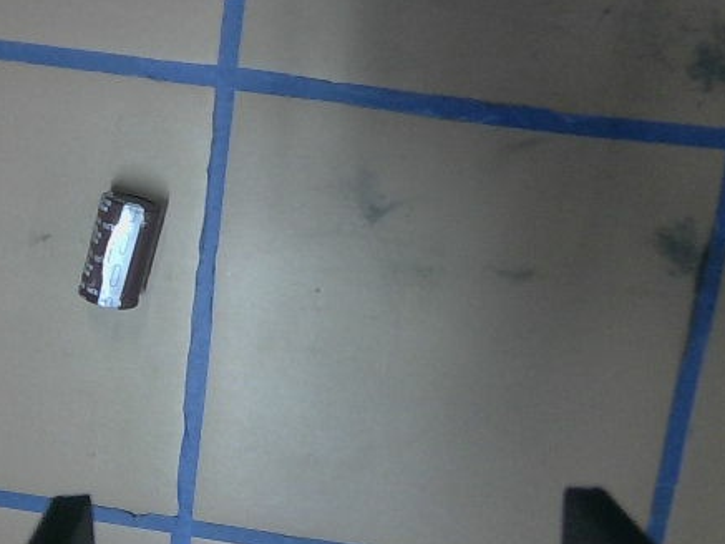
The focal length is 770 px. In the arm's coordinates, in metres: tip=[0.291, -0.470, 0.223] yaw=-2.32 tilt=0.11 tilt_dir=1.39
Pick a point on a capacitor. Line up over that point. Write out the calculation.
Capacitor: pixel (126, 229)
Where the gripper would land: (327, 275)
Error right in the image ≈ -0.093 m
Error up in the image ≈ 0.027 m
Image right, in the arm's axes = (cos(yaw), sin(yaw)) = (cos(-2.32), sin(-2.32)) = (-0.681, -0.732)
Image up, in the arm's axes = (-sin(yaw), cos(yaw)) = (0.732, -0.681)
Move = error right × image right + error up × image up = -0.093 × (-0.681, -0.732) + 0.027 × (0.732, -0.681) = (0.083, 0.050) m
New position = tip + move = (0.291, -0.470) + (0.083, 0.050) = (0.374, -0.420) m
Distance to move = √(0.083² + 0.050²) = 0.097 m
Lined up to begin with (within 0.02 m)? 0.097 ≥ 0.02, so no
